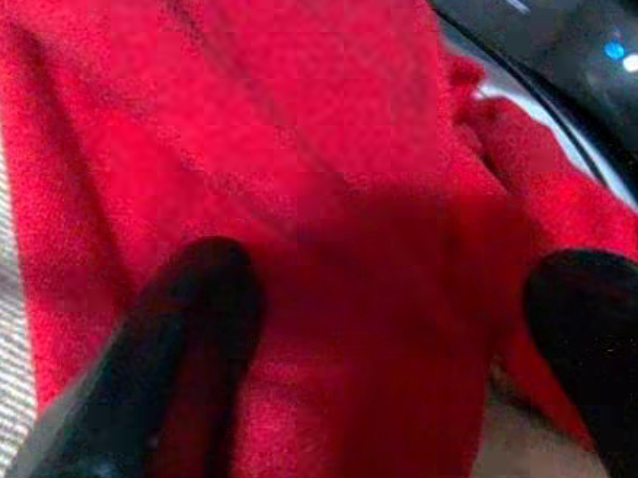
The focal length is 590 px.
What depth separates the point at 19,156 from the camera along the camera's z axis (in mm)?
99

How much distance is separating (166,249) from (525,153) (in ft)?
0.29

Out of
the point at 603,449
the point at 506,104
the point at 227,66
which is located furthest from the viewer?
the point at 506,104

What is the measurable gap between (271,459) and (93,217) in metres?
0.05

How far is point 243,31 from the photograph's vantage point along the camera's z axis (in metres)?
0.11

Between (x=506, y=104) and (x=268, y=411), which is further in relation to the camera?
(x=506, y=104)

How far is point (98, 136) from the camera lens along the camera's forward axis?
0.347 ft

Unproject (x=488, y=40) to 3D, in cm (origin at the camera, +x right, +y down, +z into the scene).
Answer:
(12.0, -14.1, 41.1)

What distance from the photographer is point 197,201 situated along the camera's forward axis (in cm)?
10.5

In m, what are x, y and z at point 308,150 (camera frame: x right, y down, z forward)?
(-0.002, -0.016, 0.108)

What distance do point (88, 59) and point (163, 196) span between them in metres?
0.03

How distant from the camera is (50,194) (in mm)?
99

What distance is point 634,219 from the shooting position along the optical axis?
145mm

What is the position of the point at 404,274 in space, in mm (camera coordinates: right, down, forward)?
(16, 7, 107)

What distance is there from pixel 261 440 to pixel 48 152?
60 millimetres

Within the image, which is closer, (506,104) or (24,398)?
(24,398)

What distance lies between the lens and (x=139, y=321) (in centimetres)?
7.2

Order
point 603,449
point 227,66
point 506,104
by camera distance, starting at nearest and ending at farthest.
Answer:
point 603,449, point 227,66, point 506,104

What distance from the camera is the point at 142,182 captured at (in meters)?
0.10

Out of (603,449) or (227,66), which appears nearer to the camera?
(603,449)

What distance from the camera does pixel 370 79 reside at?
117 millimetres

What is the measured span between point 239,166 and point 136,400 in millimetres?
51
